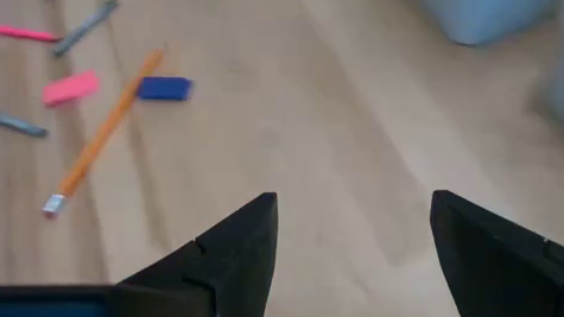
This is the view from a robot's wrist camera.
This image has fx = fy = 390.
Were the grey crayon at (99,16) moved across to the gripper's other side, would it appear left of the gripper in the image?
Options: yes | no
no
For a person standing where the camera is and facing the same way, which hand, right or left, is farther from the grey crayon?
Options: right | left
right
